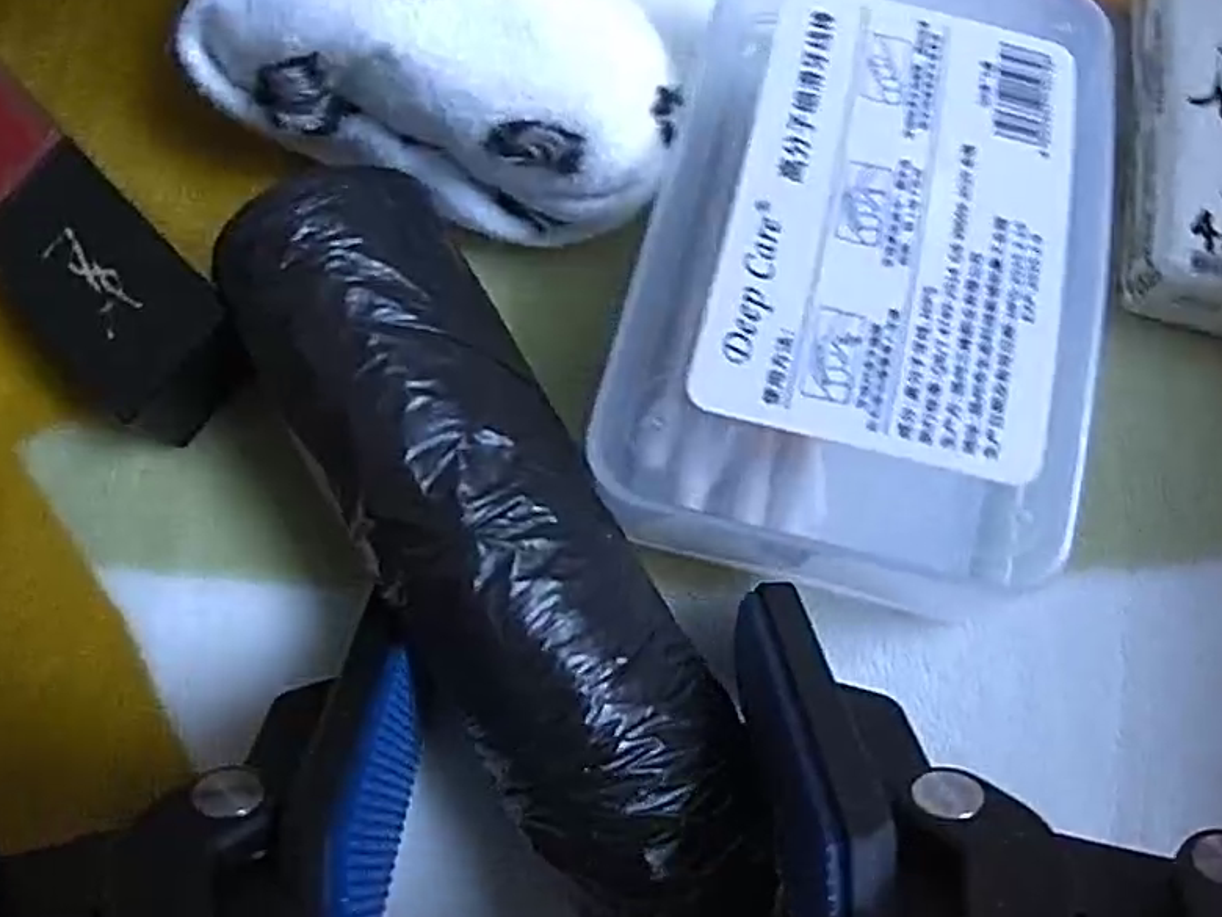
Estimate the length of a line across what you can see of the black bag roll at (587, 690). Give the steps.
Actual span ≈ 2.6 cm
Opposite edges: (481, 755), (683, 633)
Span in pixels = √((683 − 481)² + (755 − 633)²) = 236 px
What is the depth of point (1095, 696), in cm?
11.3
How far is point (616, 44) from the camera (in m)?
0.12
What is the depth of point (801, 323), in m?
0.10
